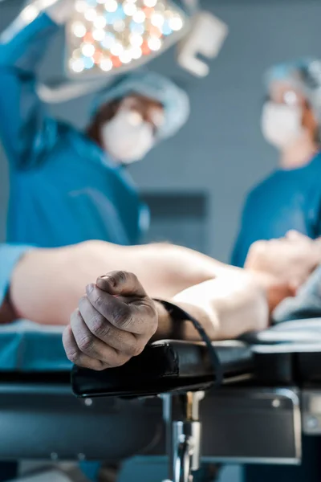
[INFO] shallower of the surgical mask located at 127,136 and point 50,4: Point 50,4
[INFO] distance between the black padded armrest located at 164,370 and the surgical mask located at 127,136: 158 cm
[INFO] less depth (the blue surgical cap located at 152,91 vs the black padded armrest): The black padded armrest
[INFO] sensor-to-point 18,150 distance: 266 cm
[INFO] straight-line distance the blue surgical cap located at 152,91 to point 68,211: 45 cm
